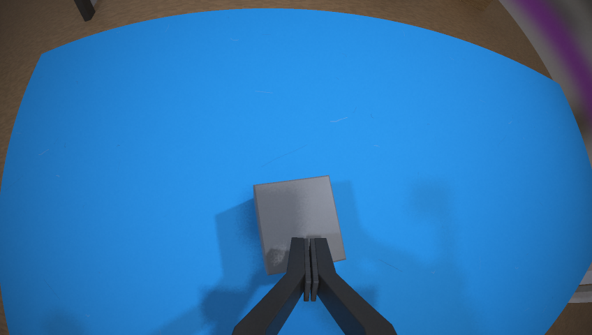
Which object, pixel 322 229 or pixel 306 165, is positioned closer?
pixel 322 229

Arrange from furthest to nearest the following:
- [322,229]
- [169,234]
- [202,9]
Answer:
[202,9] → [169,234] → [322,229]

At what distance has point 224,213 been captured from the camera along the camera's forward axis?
17.9cm

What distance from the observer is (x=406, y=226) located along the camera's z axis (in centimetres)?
20.0

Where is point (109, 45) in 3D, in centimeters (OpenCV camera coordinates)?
(-22.6, -14.7, 21.1)

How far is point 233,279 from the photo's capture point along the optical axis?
165mm

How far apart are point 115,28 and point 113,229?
0.824 feet

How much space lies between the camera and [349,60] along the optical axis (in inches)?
9.86

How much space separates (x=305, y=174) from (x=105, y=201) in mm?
174

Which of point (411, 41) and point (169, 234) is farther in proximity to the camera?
point (411, 41)

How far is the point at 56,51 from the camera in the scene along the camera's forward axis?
19.7 centimetres

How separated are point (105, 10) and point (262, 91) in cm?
195.2

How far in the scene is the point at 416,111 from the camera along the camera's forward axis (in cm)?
24.4

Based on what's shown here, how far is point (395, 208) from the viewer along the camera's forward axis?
0.668ft

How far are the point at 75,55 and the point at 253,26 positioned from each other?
0.239 meters

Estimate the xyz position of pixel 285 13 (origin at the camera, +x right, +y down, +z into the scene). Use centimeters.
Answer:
(-1.2, -19.0, 26.2)

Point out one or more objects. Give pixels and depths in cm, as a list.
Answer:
- block [295, 218]: 14.5 cm

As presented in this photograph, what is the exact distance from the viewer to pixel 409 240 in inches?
7.73
